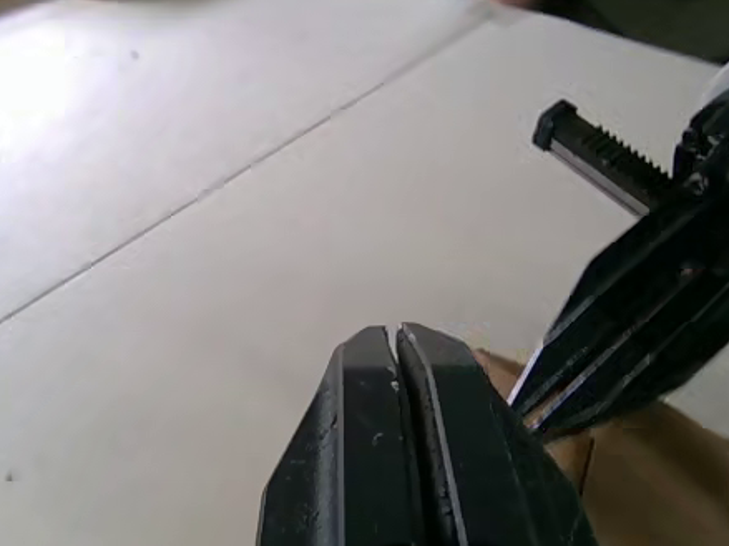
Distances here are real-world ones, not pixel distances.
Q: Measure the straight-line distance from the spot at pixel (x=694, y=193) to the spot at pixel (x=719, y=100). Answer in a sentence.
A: I'd say 32 mm.
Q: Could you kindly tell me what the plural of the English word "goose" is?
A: The plural of "goose" is "geese".
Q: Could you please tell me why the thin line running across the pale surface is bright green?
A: The line isn't bright green; it is a dark greyish colour.
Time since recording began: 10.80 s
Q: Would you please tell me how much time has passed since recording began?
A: 10.80 s have passed since recording began.
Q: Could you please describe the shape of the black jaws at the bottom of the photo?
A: They are long and angular, tapering towards their tips.
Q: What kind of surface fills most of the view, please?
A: A pale, smooth surface with a seam
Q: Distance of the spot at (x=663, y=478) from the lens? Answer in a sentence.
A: The camera is 139 mm from the spot at (x=663, y=478).
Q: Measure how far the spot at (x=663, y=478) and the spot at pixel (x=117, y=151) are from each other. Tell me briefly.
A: Best guess: 343 mm.
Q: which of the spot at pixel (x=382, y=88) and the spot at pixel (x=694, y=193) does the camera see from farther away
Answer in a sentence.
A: I think the spot at pixel (x=382, y=88).
